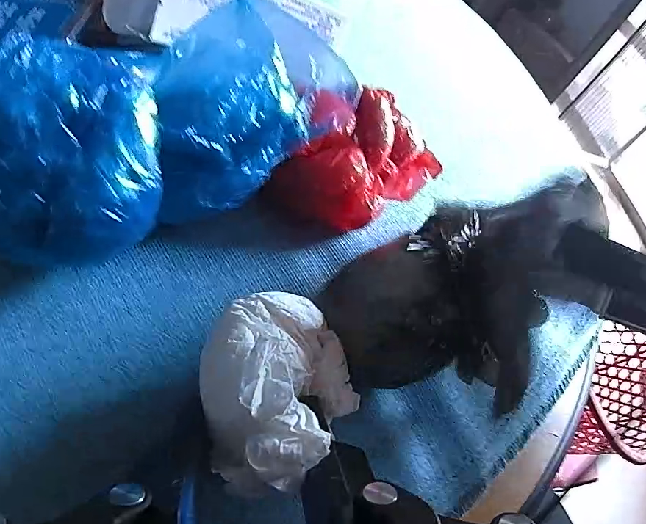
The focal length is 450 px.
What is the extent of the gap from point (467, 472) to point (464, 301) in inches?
2.81

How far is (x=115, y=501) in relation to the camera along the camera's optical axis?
6.8 centimetres

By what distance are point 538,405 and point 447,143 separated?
160 millimetres

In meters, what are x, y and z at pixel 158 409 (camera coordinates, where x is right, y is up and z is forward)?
(-0.049, -0.045, 0.126)

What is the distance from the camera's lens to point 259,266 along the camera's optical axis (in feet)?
0.55

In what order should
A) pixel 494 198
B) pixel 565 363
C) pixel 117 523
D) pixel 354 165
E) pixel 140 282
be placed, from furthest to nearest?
pixel 494 198 → pixel 565 363 → pixel 354 165 → pixel 140 282 → pixel 117 523

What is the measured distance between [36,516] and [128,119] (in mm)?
115

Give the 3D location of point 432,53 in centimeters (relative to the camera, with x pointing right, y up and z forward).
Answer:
(9.5, 17.1, 33.6)

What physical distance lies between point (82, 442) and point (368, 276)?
0.10 meters

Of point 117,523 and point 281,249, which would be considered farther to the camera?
point 281,249

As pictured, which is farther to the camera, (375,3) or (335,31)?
(375,3)

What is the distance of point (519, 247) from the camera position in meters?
0.14

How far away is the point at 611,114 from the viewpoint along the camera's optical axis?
1.48 metres

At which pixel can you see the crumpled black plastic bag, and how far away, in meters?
(407,304), 0.141 meters

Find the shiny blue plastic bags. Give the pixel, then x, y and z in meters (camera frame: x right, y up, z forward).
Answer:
(55, 150), at (-0.067, 0.030, 0.098)

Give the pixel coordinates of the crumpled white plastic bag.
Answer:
(264, 377)

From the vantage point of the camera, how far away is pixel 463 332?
146mm

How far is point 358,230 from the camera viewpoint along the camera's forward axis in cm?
19.6

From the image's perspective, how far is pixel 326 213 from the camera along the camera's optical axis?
178 mm

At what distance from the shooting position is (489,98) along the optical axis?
33.6 cm

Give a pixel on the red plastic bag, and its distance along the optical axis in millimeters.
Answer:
(341,172), 166 millimeters
